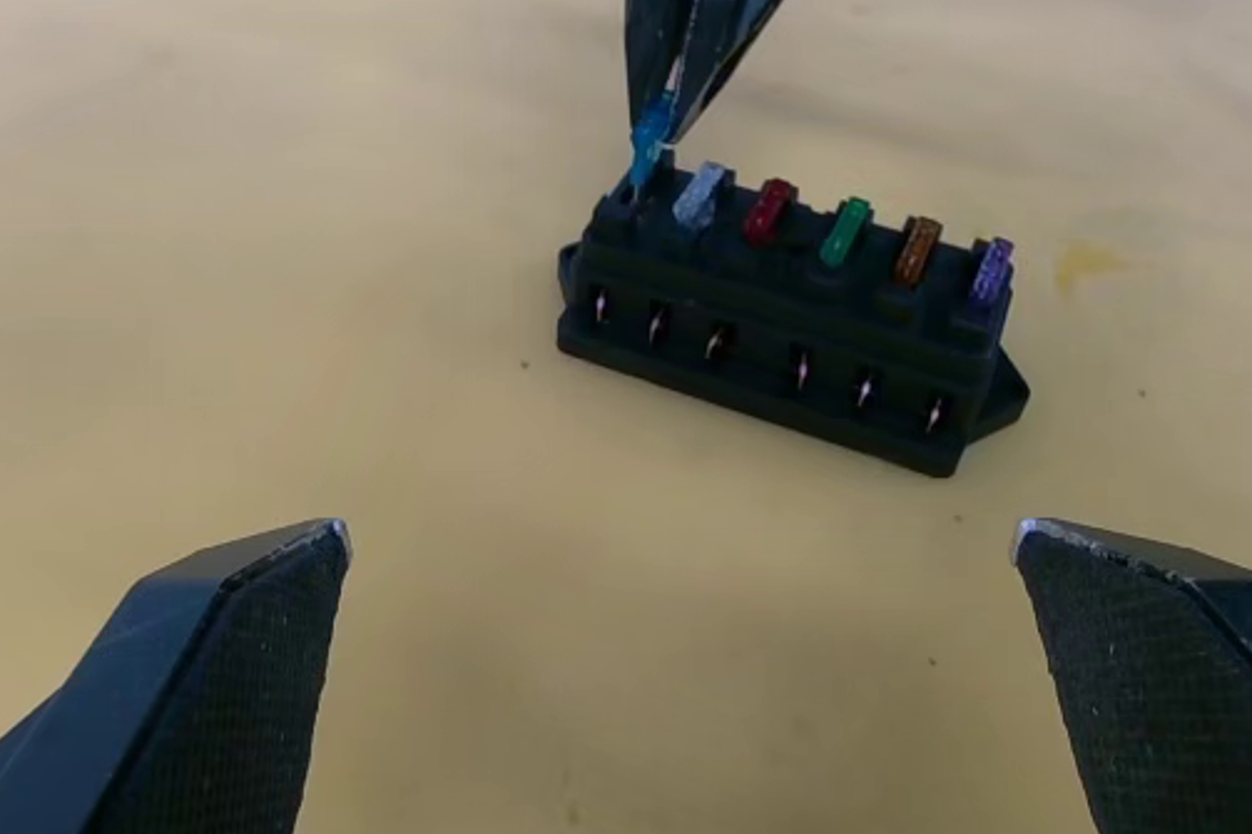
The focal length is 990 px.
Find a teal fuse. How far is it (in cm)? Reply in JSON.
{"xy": [852, 215], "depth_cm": 20.9}
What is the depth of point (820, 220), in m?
0.22
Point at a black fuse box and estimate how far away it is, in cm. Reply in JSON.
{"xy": [847, 354], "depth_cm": 21.0}
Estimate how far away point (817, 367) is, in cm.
21.6
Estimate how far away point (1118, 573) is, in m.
0.09
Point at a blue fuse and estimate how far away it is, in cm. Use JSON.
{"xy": [698, 205], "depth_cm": 21.4}
